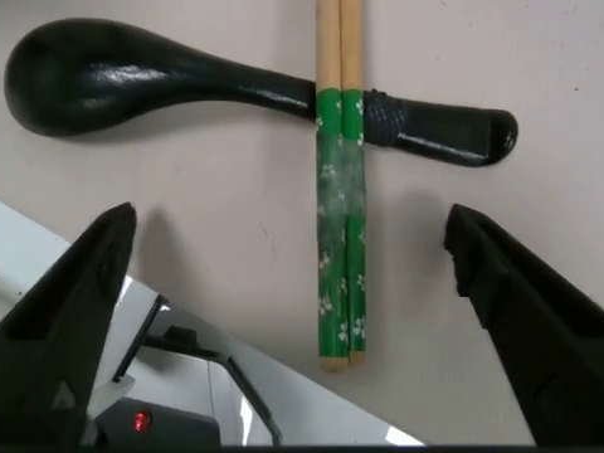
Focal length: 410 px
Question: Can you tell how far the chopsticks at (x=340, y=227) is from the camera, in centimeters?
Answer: Approximately 11.6 cm.

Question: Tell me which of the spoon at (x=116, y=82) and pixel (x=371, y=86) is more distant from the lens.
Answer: Pixel (x=371, y=86).

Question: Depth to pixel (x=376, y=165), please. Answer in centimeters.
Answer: Approximately 14.3 cm.

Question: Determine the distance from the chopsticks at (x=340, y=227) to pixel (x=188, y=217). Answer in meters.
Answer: Approximately 0.054 m.

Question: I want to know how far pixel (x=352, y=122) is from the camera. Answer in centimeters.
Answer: Approximately 12.4 cm.

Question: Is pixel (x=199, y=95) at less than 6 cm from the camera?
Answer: No.

